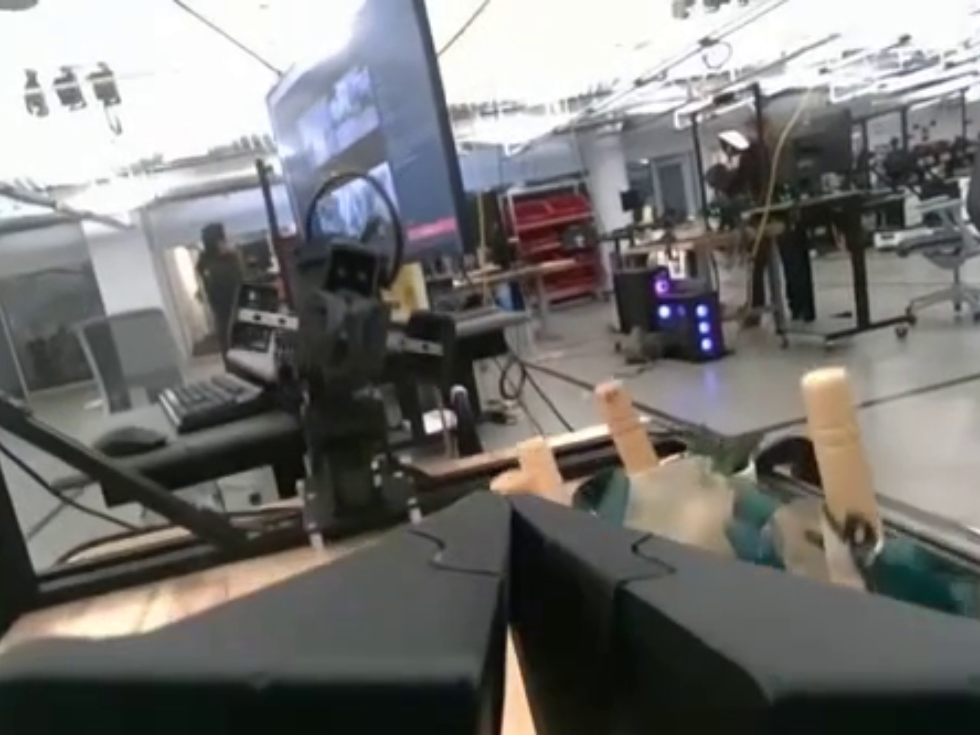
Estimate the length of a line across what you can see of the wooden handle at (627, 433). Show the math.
Physical size ≈ 5.0 cm
Edge pixels: (605, 383), (644, 469)
Size in the image = √((644 − 605)² + (469 − 383)²) = 94 px
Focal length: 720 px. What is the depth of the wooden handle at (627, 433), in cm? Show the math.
Distance = focal length × physical size ÷ size in the image = 720 × 5.0 ÷ 94 = 38.3 cm
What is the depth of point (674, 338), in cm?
541.9
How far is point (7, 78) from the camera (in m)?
4.685
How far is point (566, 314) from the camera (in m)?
5.834
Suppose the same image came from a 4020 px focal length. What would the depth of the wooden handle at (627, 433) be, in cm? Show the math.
Distance = focal length × physical size ÷ size in the image = 4020 × 5.0 ÷ 94 = 213.8 cm
